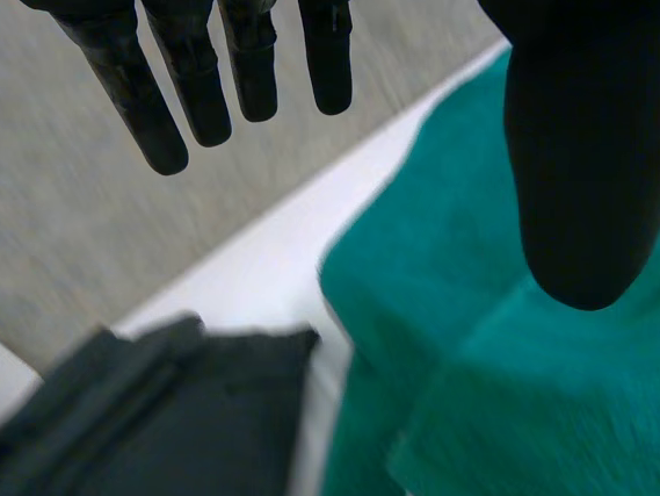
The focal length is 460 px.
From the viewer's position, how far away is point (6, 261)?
506 mm

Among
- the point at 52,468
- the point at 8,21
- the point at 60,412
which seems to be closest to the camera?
the point at 52,468

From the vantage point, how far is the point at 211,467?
23.4cm

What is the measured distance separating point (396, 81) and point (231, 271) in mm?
339

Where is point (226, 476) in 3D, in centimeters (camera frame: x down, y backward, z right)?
(11.4, -22.8, -5.2)

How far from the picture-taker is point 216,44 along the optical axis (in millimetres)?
522

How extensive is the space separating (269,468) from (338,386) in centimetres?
5.8

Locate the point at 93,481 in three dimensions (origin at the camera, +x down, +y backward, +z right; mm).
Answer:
(120, -234, -121)

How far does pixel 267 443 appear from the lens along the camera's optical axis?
0.241 metres

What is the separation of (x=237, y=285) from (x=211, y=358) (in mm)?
152

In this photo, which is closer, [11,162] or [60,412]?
[60,412]

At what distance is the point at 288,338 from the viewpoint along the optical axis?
294 millimetres

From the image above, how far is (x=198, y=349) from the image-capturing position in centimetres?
32.7

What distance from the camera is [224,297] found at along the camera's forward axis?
452 millimetres

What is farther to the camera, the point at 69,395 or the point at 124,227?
the point at 124,227

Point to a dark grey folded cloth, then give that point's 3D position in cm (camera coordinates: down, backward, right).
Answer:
[136, 423], at (10.6, -27.5, -11.7)

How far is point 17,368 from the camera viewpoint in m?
0.512

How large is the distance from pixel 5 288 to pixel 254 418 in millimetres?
417
